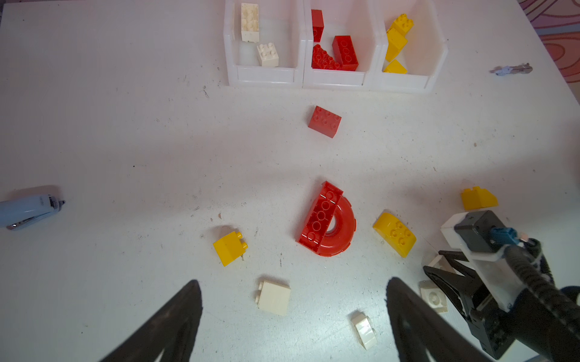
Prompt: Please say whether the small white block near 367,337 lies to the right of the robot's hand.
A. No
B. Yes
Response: B

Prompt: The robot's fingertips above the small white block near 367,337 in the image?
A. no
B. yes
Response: B

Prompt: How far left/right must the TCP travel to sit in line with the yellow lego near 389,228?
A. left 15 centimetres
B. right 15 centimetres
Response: B

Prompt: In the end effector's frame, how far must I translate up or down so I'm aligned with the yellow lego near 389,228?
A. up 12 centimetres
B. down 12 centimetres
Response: B

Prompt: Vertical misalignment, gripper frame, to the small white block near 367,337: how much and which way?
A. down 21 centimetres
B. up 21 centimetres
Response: A

